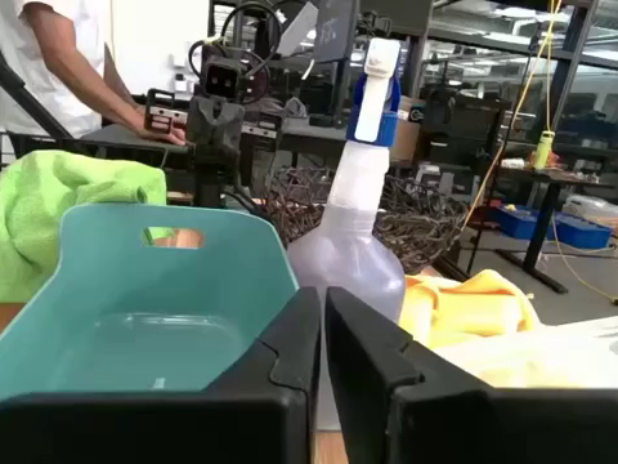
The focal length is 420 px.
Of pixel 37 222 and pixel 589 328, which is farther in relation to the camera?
pixel 37 222

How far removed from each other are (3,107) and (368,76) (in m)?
0.682

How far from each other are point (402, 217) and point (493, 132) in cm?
227.5

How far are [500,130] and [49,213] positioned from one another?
2614mm

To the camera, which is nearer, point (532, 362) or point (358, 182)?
point (532, 362)

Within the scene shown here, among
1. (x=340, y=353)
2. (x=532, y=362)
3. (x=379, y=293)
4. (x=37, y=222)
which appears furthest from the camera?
(x=37, y=222)

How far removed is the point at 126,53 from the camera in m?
3.176

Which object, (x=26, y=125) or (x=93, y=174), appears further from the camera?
(x=26, y=125)

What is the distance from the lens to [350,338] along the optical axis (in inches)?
3.17

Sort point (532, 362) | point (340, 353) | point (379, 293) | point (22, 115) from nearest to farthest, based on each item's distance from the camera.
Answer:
point (340, 353), point (532, 362), point (379, 293), point (22, 115)

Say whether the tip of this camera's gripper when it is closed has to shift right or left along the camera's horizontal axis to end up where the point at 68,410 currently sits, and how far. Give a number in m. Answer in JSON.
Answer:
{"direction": "left", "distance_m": 0.025}

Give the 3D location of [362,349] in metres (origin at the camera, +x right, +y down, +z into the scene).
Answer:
(0.009, 0.021, 0.073)

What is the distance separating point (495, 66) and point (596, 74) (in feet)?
4.193

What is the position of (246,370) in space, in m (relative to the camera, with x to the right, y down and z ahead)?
(-0.010, 0.021, 0.064)

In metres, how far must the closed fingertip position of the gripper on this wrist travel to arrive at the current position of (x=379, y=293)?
0.192

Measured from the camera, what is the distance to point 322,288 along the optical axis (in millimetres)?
293

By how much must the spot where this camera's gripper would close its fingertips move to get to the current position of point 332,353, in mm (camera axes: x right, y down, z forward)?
(1, 9, -13)

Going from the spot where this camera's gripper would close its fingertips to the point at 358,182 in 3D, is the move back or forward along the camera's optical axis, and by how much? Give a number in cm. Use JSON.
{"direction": "forward", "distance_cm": 18.9}

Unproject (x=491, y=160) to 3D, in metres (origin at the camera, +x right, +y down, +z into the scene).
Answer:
(1.090, -0.429, 2.563)

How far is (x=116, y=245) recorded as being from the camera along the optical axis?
38.1 centimetres

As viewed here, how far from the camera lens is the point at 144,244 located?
0.390 metres

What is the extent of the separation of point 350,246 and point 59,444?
0.280m

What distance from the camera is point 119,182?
375 mm

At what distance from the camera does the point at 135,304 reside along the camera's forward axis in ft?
1.334

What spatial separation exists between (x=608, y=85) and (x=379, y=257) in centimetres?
484.5

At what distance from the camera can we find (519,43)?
3458 mm

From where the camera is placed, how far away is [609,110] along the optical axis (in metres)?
4.121
